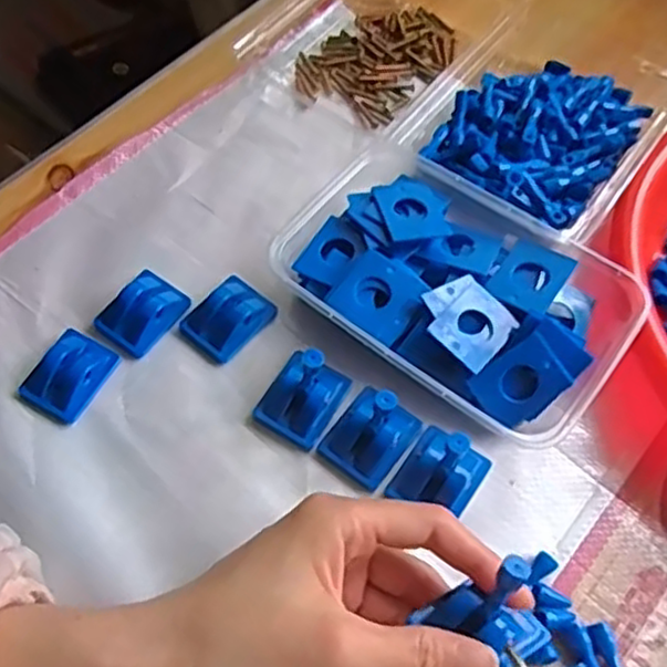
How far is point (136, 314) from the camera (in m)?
0.397
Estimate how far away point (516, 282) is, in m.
0.378
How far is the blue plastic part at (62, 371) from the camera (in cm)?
38.8
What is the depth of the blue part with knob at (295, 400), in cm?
36.6
